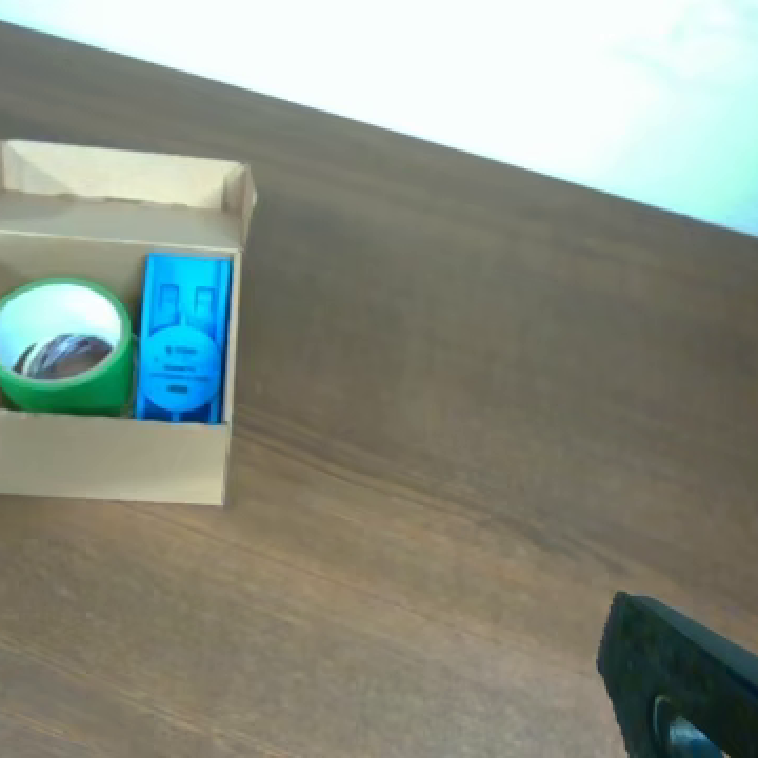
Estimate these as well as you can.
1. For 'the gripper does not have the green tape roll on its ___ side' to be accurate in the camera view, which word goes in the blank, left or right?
Right.
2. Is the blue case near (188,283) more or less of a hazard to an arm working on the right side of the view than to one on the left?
Less.
